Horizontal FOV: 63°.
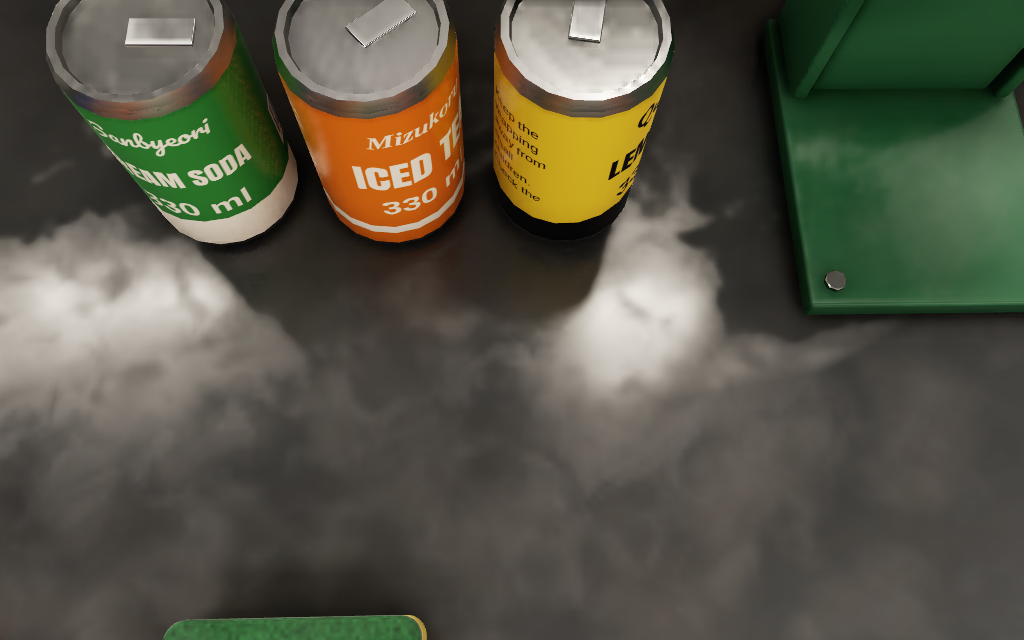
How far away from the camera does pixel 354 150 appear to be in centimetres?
31.1

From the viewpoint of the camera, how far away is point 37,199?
1.301 ft

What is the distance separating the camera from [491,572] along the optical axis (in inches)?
13.54

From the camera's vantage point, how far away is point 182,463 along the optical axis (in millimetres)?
356

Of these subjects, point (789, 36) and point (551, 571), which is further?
point (789, 36)

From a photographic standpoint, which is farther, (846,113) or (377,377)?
(846,113)

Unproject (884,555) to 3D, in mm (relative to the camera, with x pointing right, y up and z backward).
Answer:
(158, -100, -350)

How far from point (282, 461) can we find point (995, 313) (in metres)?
0.334

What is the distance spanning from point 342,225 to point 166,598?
0.588ft

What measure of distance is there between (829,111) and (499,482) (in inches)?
9.58

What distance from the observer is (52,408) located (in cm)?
36.3

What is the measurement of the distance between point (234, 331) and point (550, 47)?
0.191 meters

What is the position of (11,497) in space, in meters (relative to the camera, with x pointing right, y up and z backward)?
(-0.211, -0.075, -0.350)

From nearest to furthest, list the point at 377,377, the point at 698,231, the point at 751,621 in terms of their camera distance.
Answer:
the point at 751,621 < the point at 377,377 < the point at 698,231

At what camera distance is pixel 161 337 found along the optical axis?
375 mm

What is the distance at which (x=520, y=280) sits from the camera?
38.8 centimetres

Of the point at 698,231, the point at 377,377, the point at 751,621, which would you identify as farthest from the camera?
the point at 698,231

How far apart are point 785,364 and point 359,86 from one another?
223 mm

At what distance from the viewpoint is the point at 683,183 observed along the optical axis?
1.338 ft

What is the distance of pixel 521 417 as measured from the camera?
0.366 meters

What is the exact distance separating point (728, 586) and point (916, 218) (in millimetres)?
194

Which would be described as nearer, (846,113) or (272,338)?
(272,338)

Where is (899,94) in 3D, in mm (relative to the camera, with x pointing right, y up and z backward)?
(194, 113, -414)
